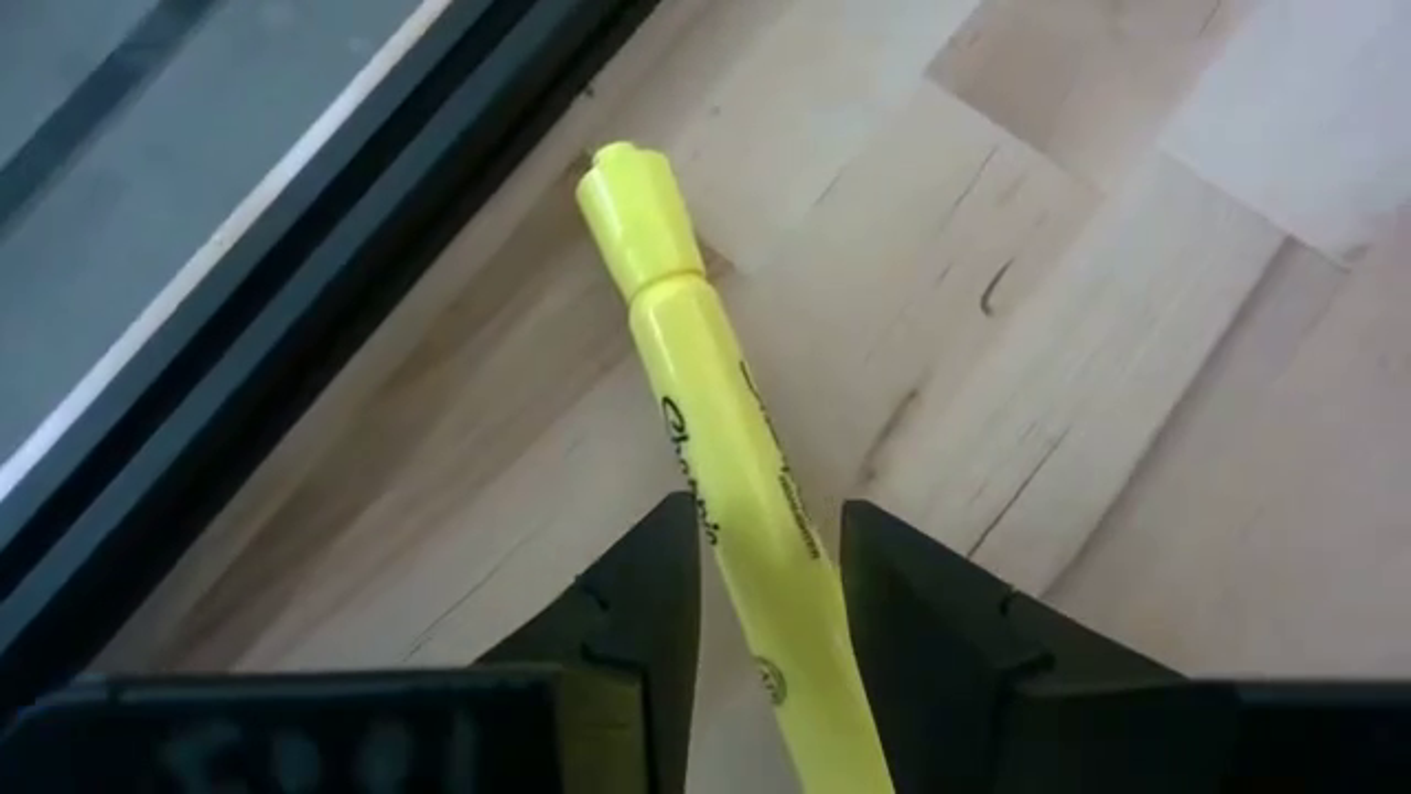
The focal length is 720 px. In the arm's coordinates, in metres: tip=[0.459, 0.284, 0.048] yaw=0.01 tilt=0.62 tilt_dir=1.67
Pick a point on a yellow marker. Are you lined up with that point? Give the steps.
Yellow marker: at (706, 475)
Going straight down, the gripper lands at: (777, 531)
Gap right in the picture ≈ -0.011 m
Gap up in the picture ≈ 0.009 m
Picture right, in the arm's axes = (cos(yaw), sin(yaw)) = (cos(0.01), sin(0.01)) = (1.000, 0.010)
Picture up, in the arm's axes = (-sin(yaw), cos(yaw)) = (-0.010, 1.000)
Move = gap right * picture right + gap up * picture up = -0.011 * (1.000, 0.010) + 0.009 * (-0.010, 1.000) = (-0.011, 0.009) m
Target = tip + move = (0.459, 0.284) + (-0.011, 0.009) = (0.448, 0.293) m
Length of the move = sqrt((-0.011)^2 + 0.009^2) = 0.014 m
Lined up (within 0.02 m)? 0.014 < 0.02, so yes
